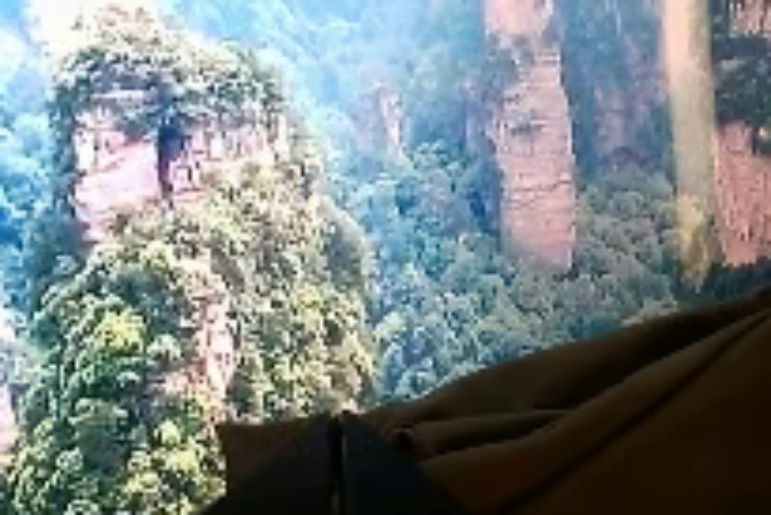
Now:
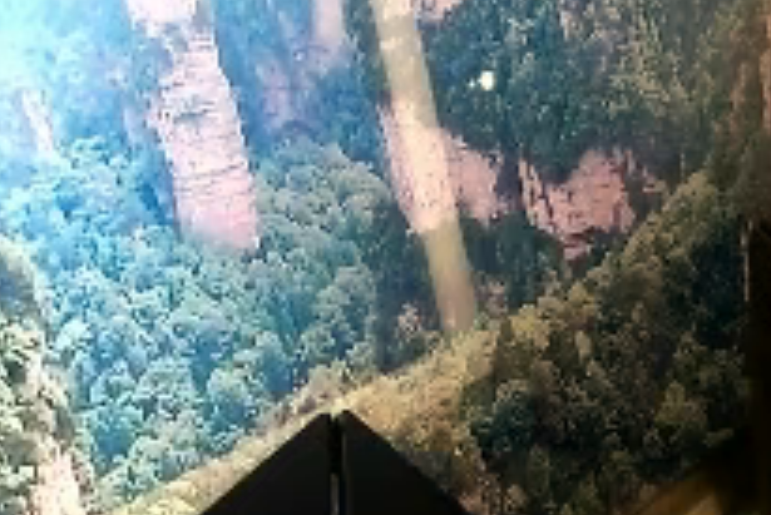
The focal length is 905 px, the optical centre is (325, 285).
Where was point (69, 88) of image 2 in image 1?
[423, 95]
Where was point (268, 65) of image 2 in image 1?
[608, 88]
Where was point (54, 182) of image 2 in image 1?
[396, 180]
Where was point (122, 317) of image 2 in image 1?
[435, 317]
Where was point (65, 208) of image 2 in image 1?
[401, 205]
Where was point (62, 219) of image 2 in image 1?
[397, 216]
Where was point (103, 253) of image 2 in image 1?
[428, 253]
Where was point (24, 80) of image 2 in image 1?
[385, 83]
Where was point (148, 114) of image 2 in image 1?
[488, 124]
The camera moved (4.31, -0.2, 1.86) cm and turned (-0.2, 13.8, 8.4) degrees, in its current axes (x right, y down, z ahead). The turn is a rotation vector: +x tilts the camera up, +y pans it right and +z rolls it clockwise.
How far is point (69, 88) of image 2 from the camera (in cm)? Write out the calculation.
Same point in image 1: (423, 95)
Lens distortion: small
Without the rotation = (423, 95) rotated by (0.2, -13.8, -8.4) degrees = (175, 94)
Shift in x = 175 − 69 = 106 px
Pixels from centre = 175 − 325 = -150 px
Depth = (focal length × move right − pixels from centre × move ahead) / shift = (905 × 4.31 − (-150) × 1.86) / 106 = (3900.55 − (-279)) / 106 = 4179.55 / 106 = 39.4 cm
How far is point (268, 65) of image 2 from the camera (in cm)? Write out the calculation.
Same point in image 1: (608, 88)
Lens distortion: small
Without the rotation = (608, 88) rotated by (0.2, -13.8, -8.4) degrees = (352, 71)
Shift in x = 352 − 268 = 84 px
Pixels from centre = 352 − 325 = 27 px
Depth = (focal length × move right − pixels from centre × move ahead) / shift = (905 × 4.31 − 27 × 1.86) / 84 = (3900.55 − 50.22) / 84 = 3850.33 / 84 = 45.8 cm
